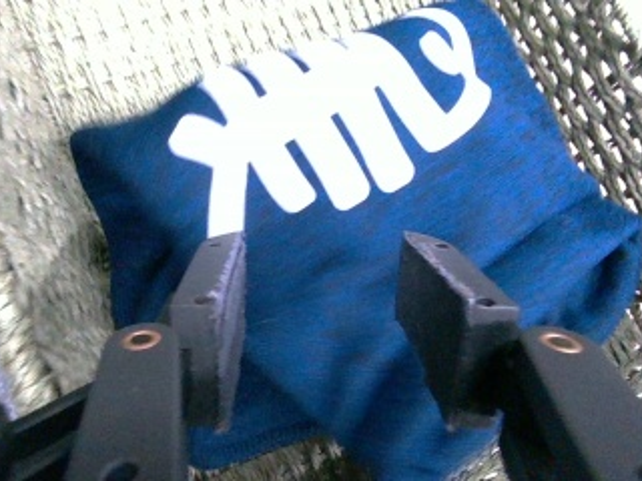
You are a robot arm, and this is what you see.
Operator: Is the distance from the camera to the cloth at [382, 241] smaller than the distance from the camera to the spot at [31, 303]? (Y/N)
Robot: N
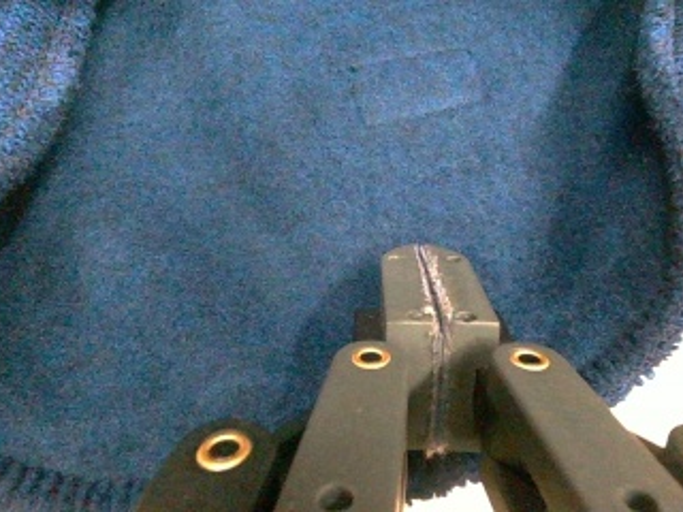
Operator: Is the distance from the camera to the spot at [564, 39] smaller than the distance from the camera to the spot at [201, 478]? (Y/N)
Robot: N
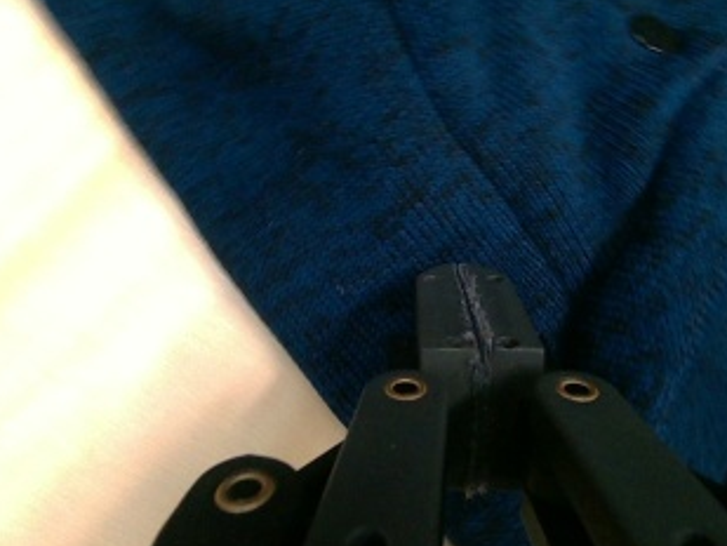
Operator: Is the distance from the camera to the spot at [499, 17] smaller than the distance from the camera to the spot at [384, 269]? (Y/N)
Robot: N
